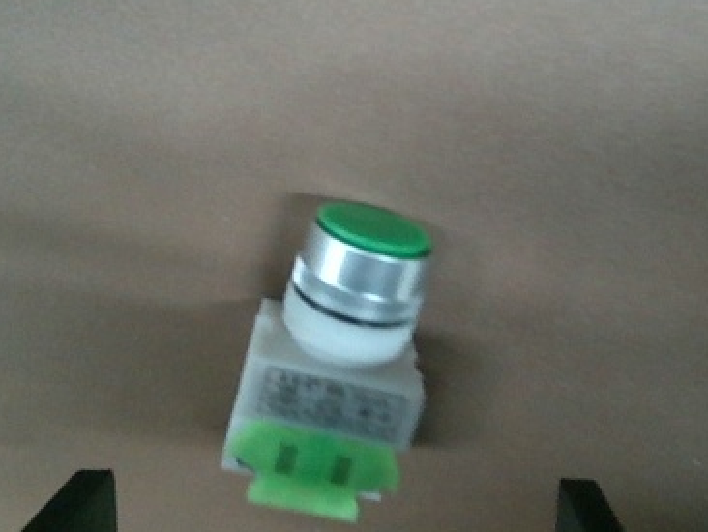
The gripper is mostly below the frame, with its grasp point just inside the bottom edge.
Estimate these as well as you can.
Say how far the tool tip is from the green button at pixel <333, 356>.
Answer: 3.9 cm away.
